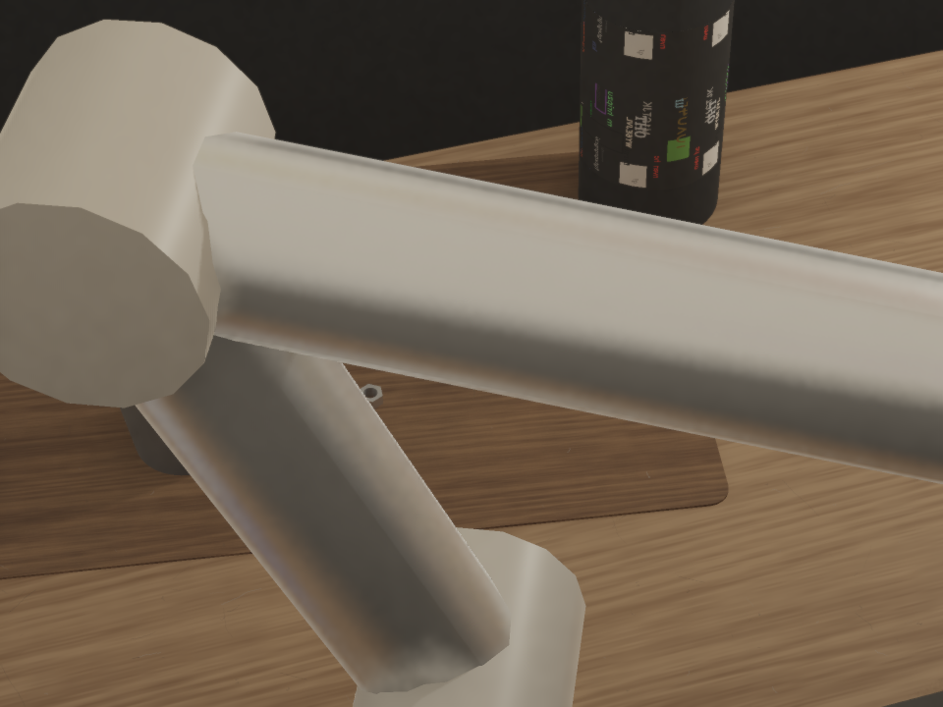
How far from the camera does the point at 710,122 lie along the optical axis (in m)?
1.200

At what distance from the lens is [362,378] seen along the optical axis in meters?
1.166

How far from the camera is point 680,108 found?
1.177 m

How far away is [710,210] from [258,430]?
2.049ft

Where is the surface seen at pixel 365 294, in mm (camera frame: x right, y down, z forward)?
(-33, -18, 630)

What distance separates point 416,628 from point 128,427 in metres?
0.399

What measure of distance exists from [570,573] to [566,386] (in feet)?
0.679

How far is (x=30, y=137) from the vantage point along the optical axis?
24.81 inches

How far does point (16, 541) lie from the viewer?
1.084 meters

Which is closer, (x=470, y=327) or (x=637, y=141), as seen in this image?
(x=470, y=327)

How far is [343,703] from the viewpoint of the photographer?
1.006 meters

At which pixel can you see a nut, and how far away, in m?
(374, 393), 1.154 m

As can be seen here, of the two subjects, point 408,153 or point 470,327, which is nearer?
point 470,327

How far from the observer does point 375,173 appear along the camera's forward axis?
643mm

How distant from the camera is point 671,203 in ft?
4.027

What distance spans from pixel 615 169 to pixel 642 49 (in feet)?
0.304

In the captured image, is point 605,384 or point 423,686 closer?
point 605,384

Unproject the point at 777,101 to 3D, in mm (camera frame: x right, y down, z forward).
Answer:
(203, -167, 1345)
